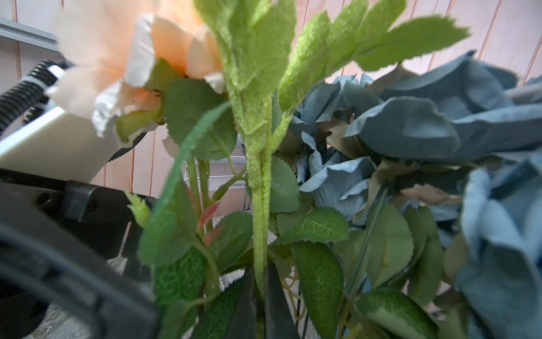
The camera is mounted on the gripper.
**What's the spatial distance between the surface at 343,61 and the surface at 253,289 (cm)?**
I get 8.8 centimeters.

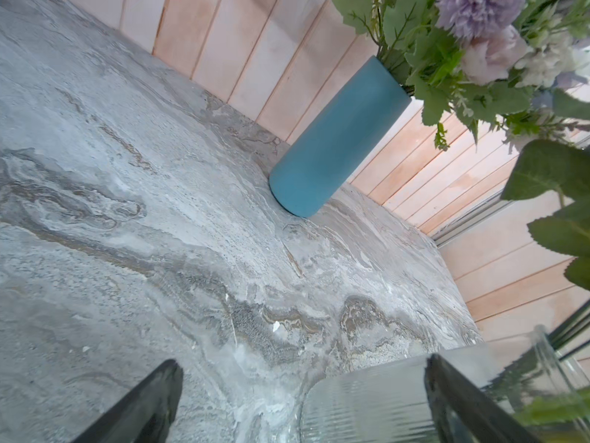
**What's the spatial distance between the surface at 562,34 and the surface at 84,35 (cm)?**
I get 51.7 centimeters.

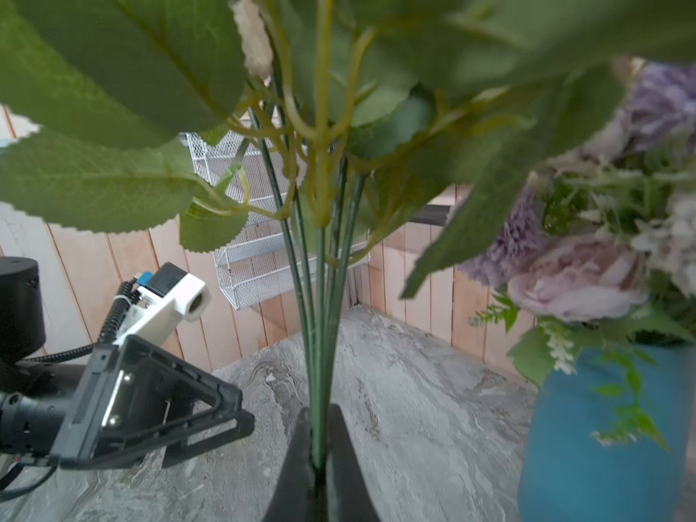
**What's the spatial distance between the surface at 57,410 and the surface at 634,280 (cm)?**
I get 32.9 centimeters.

